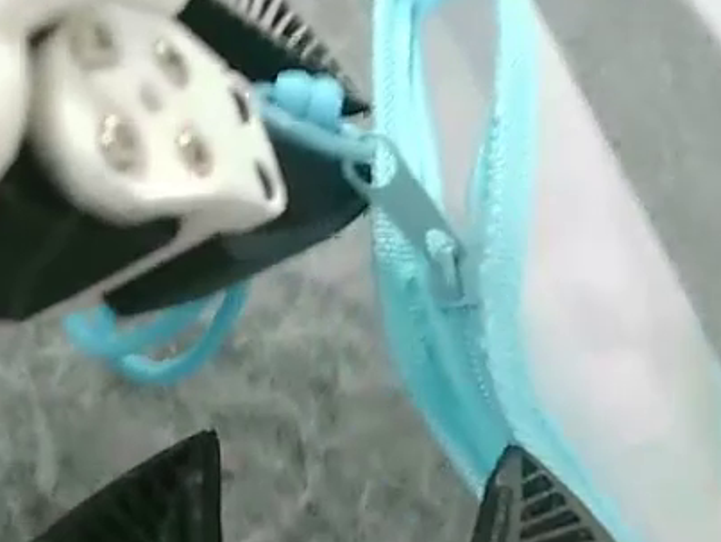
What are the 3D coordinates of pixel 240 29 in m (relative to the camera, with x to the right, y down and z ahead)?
(-0.020, -0.040, 0.135)

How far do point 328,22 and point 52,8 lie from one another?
0.273 meters

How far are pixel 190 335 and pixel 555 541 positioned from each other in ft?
0.551

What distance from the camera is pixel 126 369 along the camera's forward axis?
238 mm

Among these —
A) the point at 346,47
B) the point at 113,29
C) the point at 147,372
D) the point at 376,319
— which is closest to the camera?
the point at 113,29

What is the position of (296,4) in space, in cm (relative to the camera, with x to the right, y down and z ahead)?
(-2.6, -10.6, 33.0)

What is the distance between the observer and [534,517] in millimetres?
110

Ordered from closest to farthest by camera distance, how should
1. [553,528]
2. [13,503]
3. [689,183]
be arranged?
[553,528] → [13,503] → [689,183]

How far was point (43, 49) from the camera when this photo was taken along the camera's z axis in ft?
0.243

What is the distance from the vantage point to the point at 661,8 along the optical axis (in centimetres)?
42.8

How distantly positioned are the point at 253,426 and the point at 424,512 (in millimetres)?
62

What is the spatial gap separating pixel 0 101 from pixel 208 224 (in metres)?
0.030

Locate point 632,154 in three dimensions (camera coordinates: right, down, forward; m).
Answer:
(0.119, -0.051, 0.373)

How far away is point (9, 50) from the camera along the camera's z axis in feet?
0.229

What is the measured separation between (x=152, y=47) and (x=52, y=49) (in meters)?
0.015

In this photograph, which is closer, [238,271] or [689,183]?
[238,271]

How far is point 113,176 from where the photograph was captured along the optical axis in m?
0.076

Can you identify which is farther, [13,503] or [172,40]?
[13,503]

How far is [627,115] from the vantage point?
383 millimetres

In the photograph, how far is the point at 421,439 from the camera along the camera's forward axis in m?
0.267

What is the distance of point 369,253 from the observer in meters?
0.293

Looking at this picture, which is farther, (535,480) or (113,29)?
(535,480)

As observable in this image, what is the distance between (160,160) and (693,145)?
35.9 centimetres
